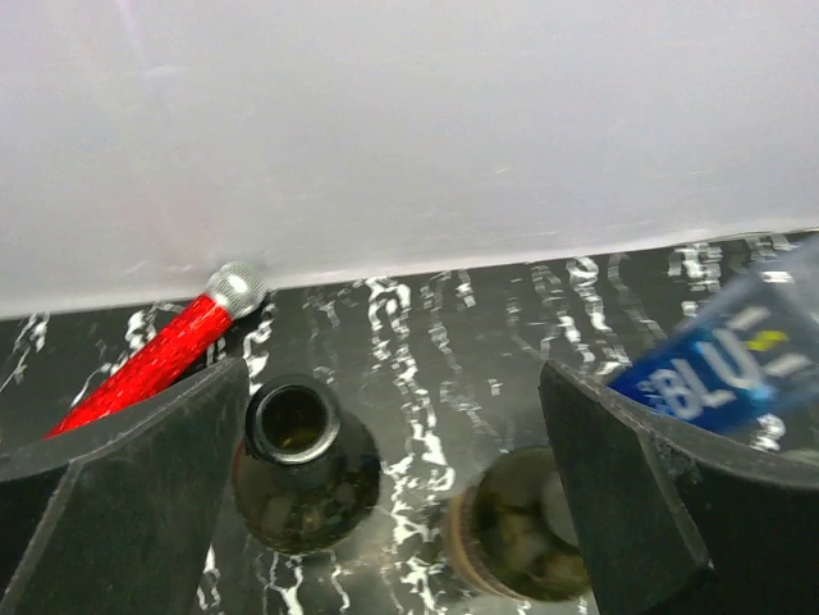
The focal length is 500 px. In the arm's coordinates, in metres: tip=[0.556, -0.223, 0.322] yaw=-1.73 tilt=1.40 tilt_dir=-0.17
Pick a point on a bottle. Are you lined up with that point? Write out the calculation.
Bottle: pixel (504, 547)
Going straight down, the gripper lands at: (366, 518)
Gap right in the picture ~ 0.060 m
Gap up in the picture ~ -0.037 m
Picture right, in the arm's axes = (cos(yaw), sin(yaw)) = (cos(-1.73), sin(-1.73)) = (-0.159, -0.987)
Picture up, in the arm's axes = (-sin(yaw), cos(yaw)) = (0.987, -0.159)
Move = gap right * picture right + gap up * picture up = 0.060 * (-0.159, -0.987) + (-0.037) * (0.987, -0.159) = (-0.046, -0.053) m
Goal = tip + move = (0.556, -0.223) + (-0.046, -0.053) = (0.510, -0.276) m
Distance to move = sqrt((-0.046)**2 + (-0.053)**2) = 0.070 m
Lined up (within 0.02 m)? 0.070 >= 0.02, so no
